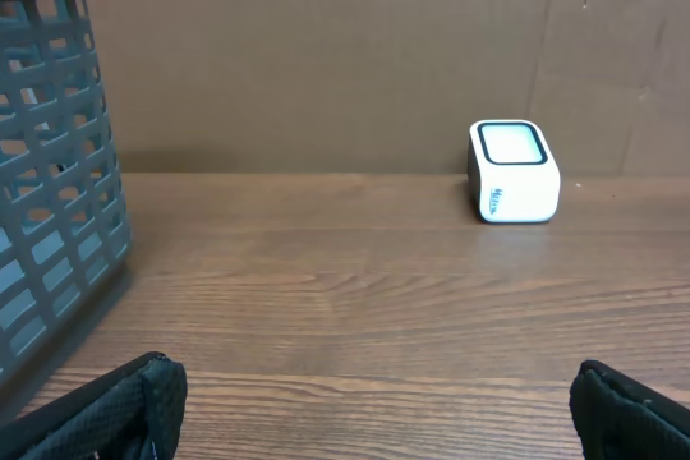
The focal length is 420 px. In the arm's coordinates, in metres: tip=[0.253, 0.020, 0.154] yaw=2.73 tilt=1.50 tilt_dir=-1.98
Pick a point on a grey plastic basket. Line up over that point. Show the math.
Grey plastic basket: pixel (27, 192)
Going straight down, the gripper lands: below the image
Gap right in the image ≈ -0.226 m
Gap up in the image ≈ 0.178 m
Image right, in the arm's axes = (cos(yaw), sin(yaw)) = (cos(2.73), sin(2.73)) = (-0.916, 0.400)
Image up, in the arm's axes = (-sin(yaw), cos(yaw)) = (-0.400, -0.916)
Move = gap right × image right + gap up × image up = -0.226 × (-0.916, 0.400) + 0.178 × (-0.400, -0.916) = (0.136, -0.253) m
New position = tip + move = (0.253, 0.020) + (0.136, -0.253) = (0.389, -0.233) m
Distance to move = √(0.136² + (-0.253)²) = 0.287 m
Lined up before the move (within 0.02 m)? 0.287 ≥ 0.02, so no
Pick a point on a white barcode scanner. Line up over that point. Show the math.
White barcode scanner: pixel (514, 171)
Going straight down, the gripper lands: below the image
Gap right in the image ≈ 0.156 m
Gap up in the image ≈ 0.367 m
Image right, in the arm's axes = (cos(yaw), sin(yaw)) = (cos(2.73), sin(2.73)) = (-0.916, 0.400)
Image up, in the arm's axes = (-sin(yaw), cos(yaw)) = (-0.400, -0.916)
Move = gap right × image right + gap up × image up = 0.156 × (-0.916, 0.400) + 0.367 × (-0.400, -0.916) = (-0.290, -0.274) m
New position = tip + move = (0.253, 0.020) + (-0.290, -0.274) = (-0.037, -0.254) m
Distance to move = √((-0.290)² + (-0.274)²) = 0.399 m
Lined up before the move (within 0.02 m)? 0.399 ≥ 0.02, so no
